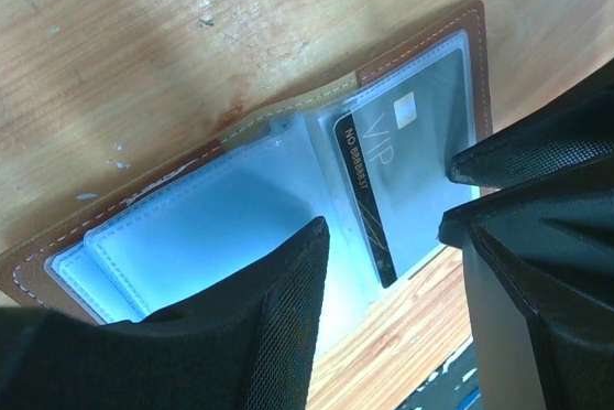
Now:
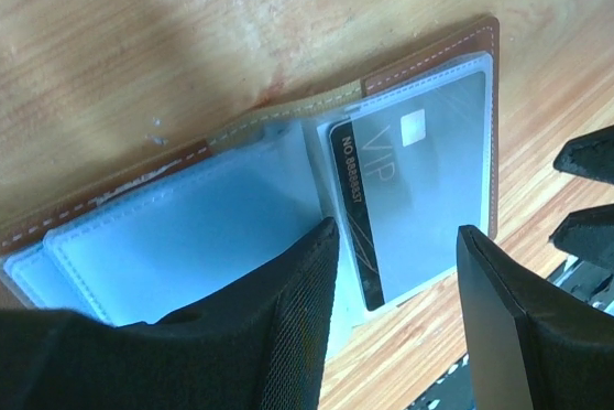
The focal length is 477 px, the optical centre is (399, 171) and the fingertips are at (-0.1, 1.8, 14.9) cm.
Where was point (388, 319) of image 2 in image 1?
[363, 329]
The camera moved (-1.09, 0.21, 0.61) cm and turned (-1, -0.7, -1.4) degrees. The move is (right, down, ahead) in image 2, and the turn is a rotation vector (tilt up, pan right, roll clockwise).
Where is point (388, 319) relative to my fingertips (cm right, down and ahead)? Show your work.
Same point in image 1: (363, 329)
Lens distortion: small
With the camera's turn undone = (363, 329) rotated by (1, 0.7, 1.4) degrees = (365, 319)
Shift in x = 365 - 388 = -23 px
Pixels from centre = 365 - 399 = -34 px
Depth = (focal length * move right - pixels from centre * move ahead) / shift = (477 * (-1.09) - (-34) * 0.61) / (-23) = (-519.93 - (-20.74)) / (-23) = -499.19 / (-23) = 21.7 cm
Right of the camera = (x - centre x) * depth / focal length = (388 - 399) * 21.7 / 477 = -0.5 cm
Down from the camera = (y - centre y) * depth / focal length = (319 - 171) * 21.7 / 477 = 6.7 cm
From the fingertips = (right, down, depth) - fingertips = (-0.5, 6.7, 21.7) - (-0.1, 1.8, 14.9) = (-0.4, 4.9, 6.8) cm
If I closed now, would that point be between the fingertips? no
